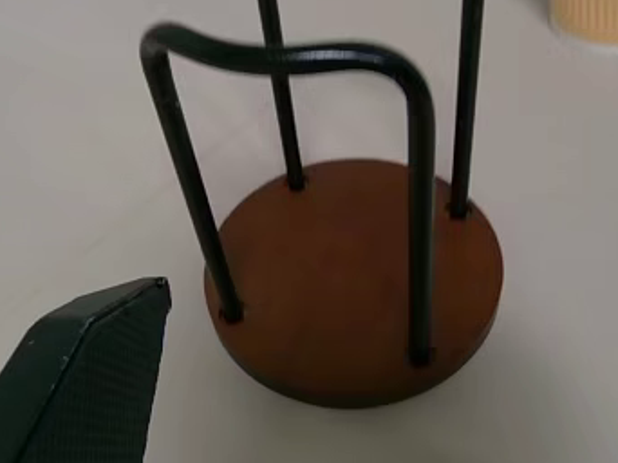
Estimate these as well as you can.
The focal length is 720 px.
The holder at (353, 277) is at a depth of 10 inches.
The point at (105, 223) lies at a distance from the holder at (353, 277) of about 4 inches.
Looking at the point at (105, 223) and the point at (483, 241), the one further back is the point at (105, 223).
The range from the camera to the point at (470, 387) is 9 inches.
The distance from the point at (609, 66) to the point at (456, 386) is 7 inches.
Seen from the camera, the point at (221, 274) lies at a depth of 8 inches.
